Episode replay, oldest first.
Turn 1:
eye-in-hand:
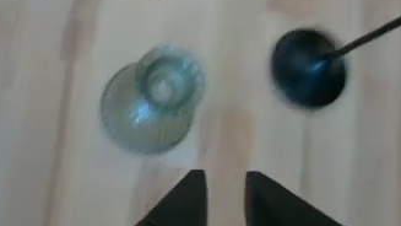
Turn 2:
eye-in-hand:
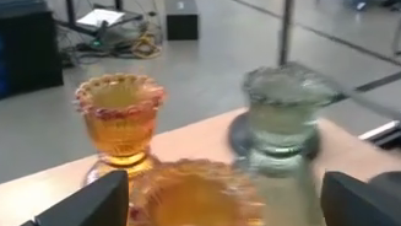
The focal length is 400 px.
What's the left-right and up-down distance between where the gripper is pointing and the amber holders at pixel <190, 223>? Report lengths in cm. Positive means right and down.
-1.0, 1.7
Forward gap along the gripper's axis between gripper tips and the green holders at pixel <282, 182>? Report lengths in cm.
7.1
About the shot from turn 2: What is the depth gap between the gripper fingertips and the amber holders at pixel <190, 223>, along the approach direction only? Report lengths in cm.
0.8
